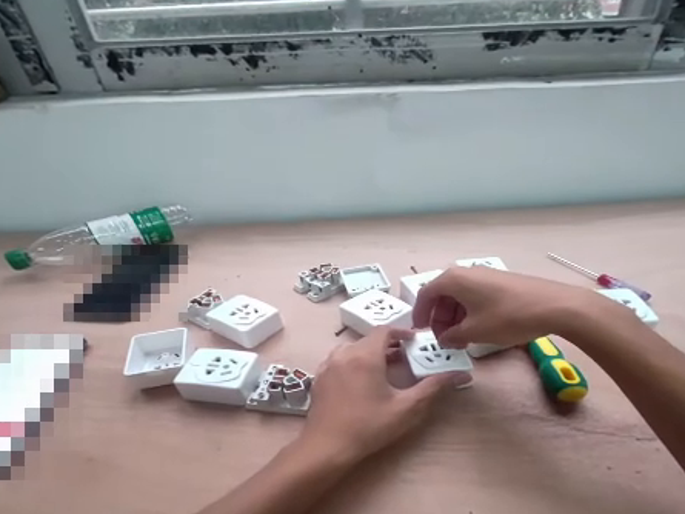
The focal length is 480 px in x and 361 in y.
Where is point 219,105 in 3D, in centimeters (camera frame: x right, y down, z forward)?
(-15.6, -25.6, 62.8)

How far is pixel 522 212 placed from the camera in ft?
2.320

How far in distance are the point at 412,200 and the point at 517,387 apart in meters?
0.412

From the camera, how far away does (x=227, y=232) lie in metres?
0.708

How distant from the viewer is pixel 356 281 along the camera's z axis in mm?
505

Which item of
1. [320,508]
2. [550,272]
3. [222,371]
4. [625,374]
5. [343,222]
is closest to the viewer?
[625,374]

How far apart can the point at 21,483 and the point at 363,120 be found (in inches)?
23.34

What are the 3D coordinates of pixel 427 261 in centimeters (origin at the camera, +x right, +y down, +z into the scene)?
(10.1, 0.8, 56.7)

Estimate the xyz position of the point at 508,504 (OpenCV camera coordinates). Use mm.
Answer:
(105, 207, 296)

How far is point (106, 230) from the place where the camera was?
0.615 m

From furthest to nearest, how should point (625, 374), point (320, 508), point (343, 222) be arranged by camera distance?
point (343, 222), point (320, 508), point (625, 374)

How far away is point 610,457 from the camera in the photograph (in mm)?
321

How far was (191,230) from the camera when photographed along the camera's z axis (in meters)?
0.723

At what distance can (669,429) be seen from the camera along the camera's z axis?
24.7 centimetres

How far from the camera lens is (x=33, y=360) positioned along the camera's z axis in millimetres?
430

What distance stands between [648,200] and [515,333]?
575 millimetres

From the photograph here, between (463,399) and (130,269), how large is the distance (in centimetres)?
45.1

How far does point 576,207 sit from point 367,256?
1.128ft

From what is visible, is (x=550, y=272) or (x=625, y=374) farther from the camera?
(x=550, y=272)

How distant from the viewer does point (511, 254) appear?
57.4 cm

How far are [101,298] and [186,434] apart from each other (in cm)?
27.4

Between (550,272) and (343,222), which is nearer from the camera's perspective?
(550,272)
